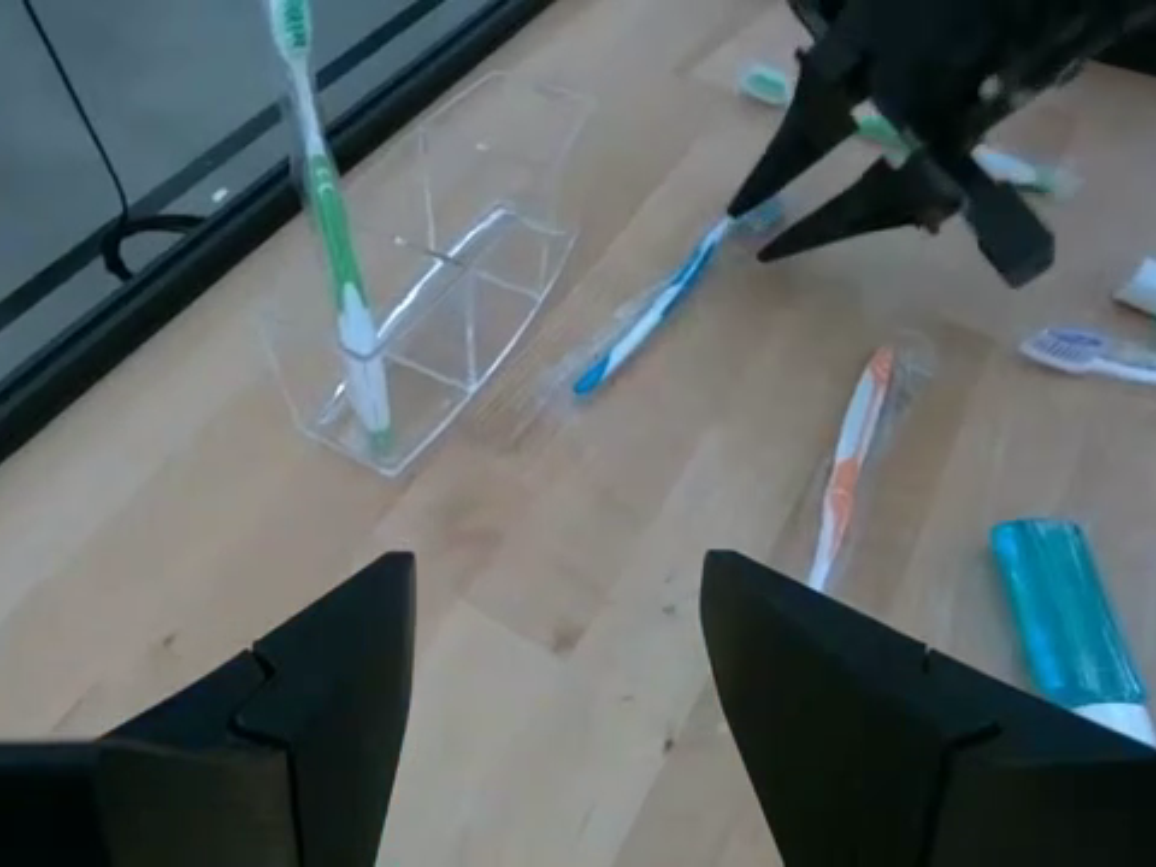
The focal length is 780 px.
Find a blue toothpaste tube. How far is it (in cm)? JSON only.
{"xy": [1072, 639], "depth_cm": 26.7}
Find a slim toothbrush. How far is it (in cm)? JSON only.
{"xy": [762, 217], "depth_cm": 42.4}
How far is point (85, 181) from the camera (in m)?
1.805
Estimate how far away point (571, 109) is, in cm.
48.5
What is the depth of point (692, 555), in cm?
31.0
